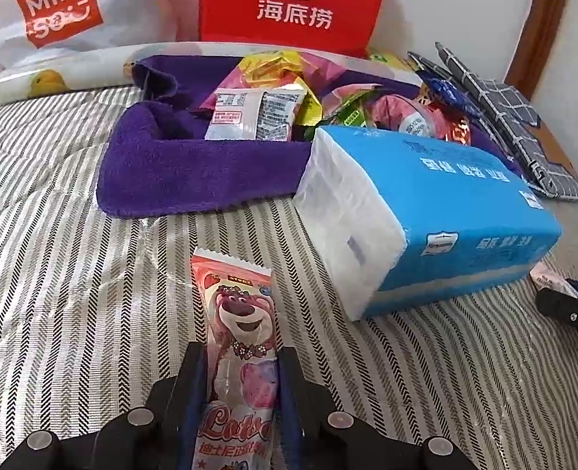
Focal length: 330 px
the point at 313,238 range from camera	182 millimetres
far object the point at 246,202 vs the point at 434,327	the point at 246,202
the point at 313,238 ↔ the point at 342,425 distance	119 millimetres
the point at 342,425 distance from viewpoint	72 millimetres
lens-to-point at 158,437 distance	63 millimetres
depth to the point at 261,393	105 millimetres
